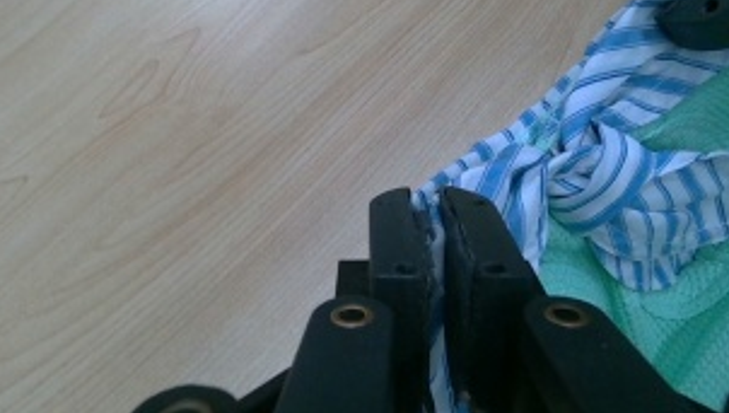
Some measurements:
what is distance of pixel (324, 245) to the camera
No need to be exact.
20 cm.

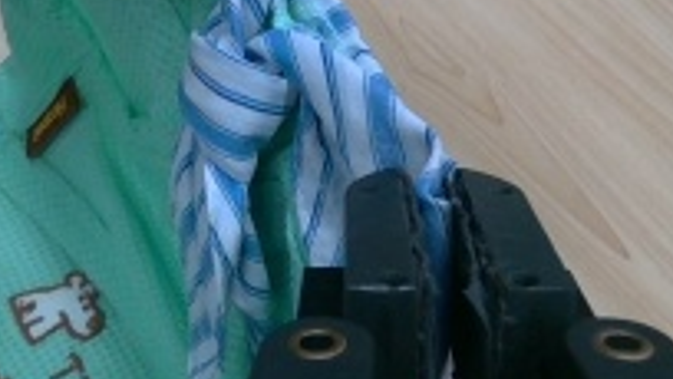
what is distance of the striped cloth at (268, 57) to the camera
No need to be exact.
10 cm.

